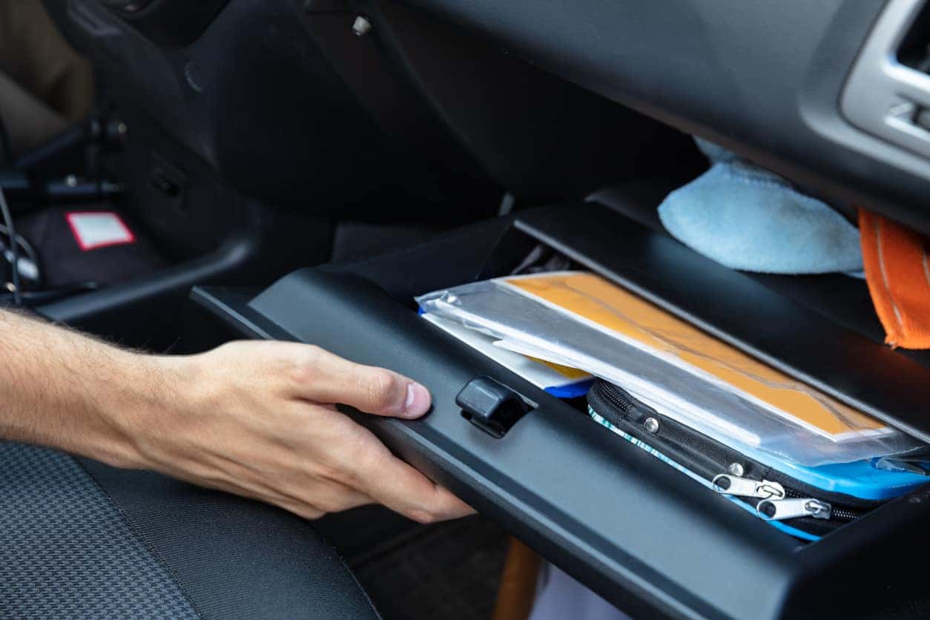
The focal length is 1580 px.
Depth-wise, the light blue cloth seen at (759, 221) or the black plastic latch seen at (491, 406): which comes first?
A) the light blue cloth
B) the black plastic latch
Answer:
B
Could you tell me how far apart the orange document seen at (691, 351) and the light blue cloth seen at (759, 221) really are?
A) 14.9 centimetres
B) 8.7 centimetres
Answer:
A
What is the distance between the camera and the orange document seen at (691, 351)?
A) 80.2 centimetres
B) 379.4 centimetres
C) 174.4 centimetres
Answer:
A
